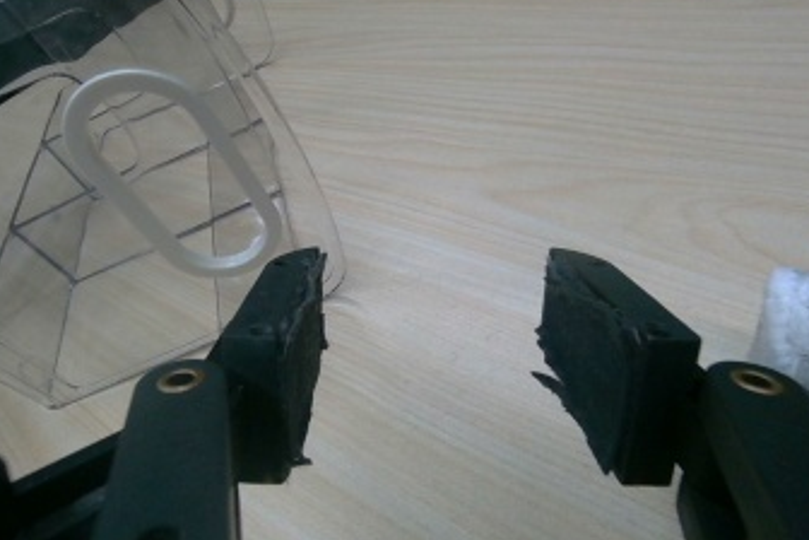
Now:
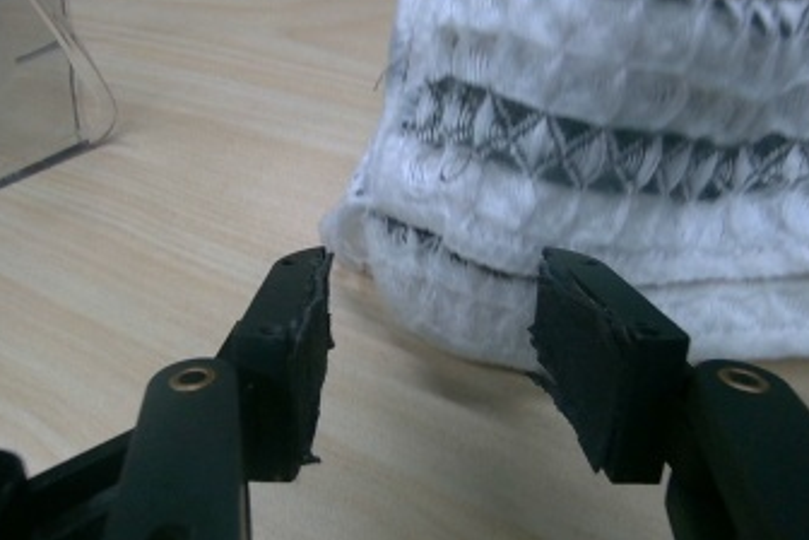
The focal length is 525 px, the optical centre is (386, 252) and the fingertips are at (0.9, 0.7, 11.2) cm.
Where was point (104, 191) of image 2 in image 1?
[337, 350]
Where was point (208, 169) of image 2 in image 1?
[435, 336]
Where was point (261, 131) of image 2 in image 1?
[483, 300]
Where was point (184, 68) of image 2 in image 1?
[393, 226]
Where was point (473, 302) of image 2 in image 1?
out of view
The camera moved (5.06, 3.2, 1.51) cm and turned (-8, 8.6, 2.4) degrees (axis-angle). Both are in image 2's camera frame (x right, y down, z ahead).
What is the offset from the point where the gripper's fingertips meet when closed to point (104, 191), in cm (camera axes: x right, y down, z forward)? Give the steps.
In image 1: (337, 350)
Lens distortion: small
With the camera's turn undone = (337, 350) rotated by (8, -8.6, -2.4) degrees = (260, 281)
Parallax in x = 260 − 104 = 156 px
Pixels from centre = 260 − 386 = -126 px
Depth = (focal length × move right − pixels from centre × move ahead) / parallax = (525 × 5.06 − (-126) × 1.51) / 156 = (2656.5 − (-190.26)) / 156 = 2846.76 / 156 = 18.2 cm
Right of the camera = (x − centre x) × depth / focal length = (104 − 386) × 18.2 / 525 = -9.8 cm
Down from the camera = (y − centre y) × depth / focal length = (191 − 252) × 18.2 / 525 = -2.1 cm
Offset = (right, down, depth) − fingertips = (-9.8, -2.1, 18.2) − (0.9, 0.7, 11.2) = (-10.7, -2.8, 7.0) cm
Between the fingers? no
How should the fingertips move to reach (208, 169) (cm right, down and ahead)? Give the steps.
In image 1: (435, 336)
Lens distortion: small
With the camera's turn undone = (435, 336) rotated by (8, -8.6, -2.4) degrees = (358, 261)
Parallax in x = 358 − 208 = 150 px
Pixels from centre = 358 − 386 = -28 px
Depth = (focal length × move right − pixels from centre × move ahead) / parallax = (525 × 5.06 − (-28) × 1.51) / 150 = (2656.5 − (-42.28)) / 150 = 2698.78 / 150 = 18.0 cm
Right of the camera = (x − centre x) × depth / focal length = (208 − 386) × 18.0 / 525 = -6.1 cm
Down from the camera = (y − centre y) × depth / focal length = (169 − 252) × 18.0 / 525 = -2.8 cm
Offset = (right, down, depth) − fingertips = (-6.1, -2.8, 18.0) − (0.9, 0.7, 11.2) = (-7.0, -3.5, 6.8) cm
Between the fingers? no
